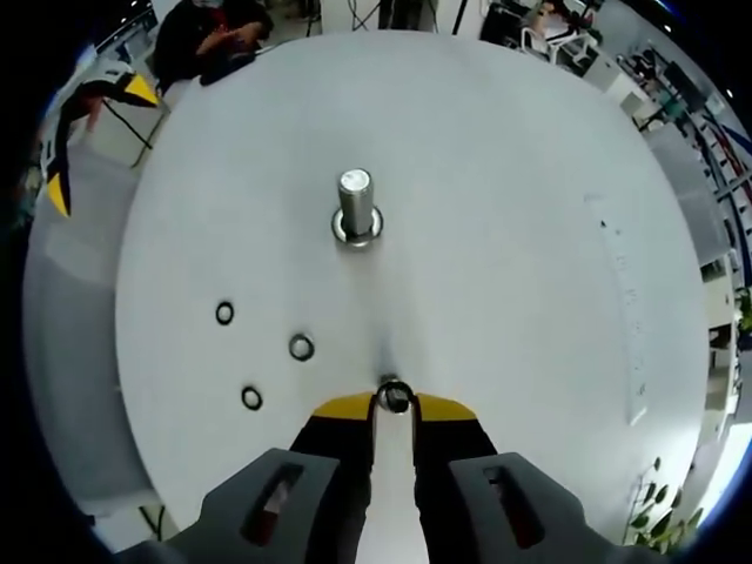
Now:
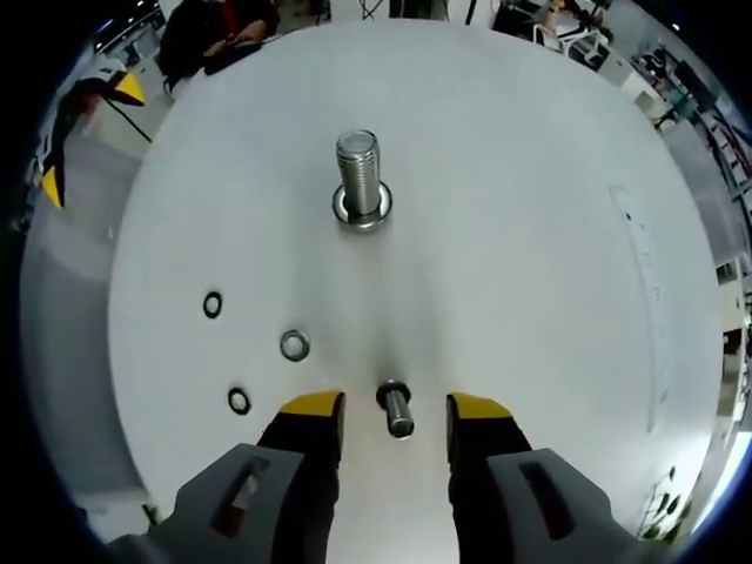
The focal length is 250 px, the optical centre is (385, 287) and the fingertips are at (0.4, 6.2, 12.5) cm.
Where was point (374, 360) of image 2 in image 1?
[372, 359]
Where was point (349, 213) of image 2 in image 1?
[346, 234]
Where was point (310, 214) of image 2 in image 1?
[310, 232]
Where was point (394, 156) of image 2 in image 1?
[383, 171]
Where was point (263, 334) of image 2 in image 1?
[273, 338]
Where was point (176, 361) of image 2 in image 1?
[190, 365]
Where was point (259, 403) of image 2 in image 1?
[269, 398]
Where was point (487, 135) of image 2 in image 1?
[469, 151]
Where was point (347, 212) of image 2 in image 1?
[344, 233]
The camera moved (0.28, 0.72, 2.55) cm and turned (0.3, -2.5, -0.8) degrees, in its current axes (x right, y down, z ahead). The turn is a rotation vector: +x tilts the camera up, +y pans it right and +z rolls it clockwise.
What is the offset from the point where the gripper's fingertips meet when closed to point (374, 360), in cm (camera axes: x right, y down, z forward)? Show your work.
Match in image 1: (372, 359)
Lens distortion: small
Without the rotation = (372, 359) rotated by (-0.3, 2.5, 0.8) degrees = (382, 360)
Shift in x = 382 − 374 = 8 px, too small to triangulate
Depth ≈ 14.2 cm
Right of the camera ≈ -0.6 cm
Down from the camera ≈ 4.3 cm
Offset = (right, down, depth) − fingertips = (-0.6, 4.3, 14.2) − (0.4, 6.2, 12.5) = (-1.0, -1.9, 1.7) cm
Between the fingers? no
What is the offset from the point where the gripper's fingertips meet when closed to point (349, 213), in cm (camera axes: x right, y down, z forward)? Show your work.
Match in image 1: (346, 234)
Lens distortion: small
Without the rotation = (346, 234) rotated by (-0.3, 2.5, 0.8) degrees = (358, 235)
Shift in y = 235 − 213 = 22 px
Pixels from centre = 235 − 287 = -52 px
Depth = (focal length × move down − pixels from centre × move ahead) / shift = (250 × 0.72 − (-52) × 2.55) / 22 = (180 − (-132.6)) / 22 = 312.6 / 22 = 14.2 cm
Right of the camera ≈ -2.1 cm
Down from the camera ≈ -4.4 cm
Offset = (right, down, depth) − fingertips = (-2.1, -4.4, 14.2) − (0.4, 6.2, 12.5) = (-2.5, -10.6, 1.7) cm
Between the fingers? no
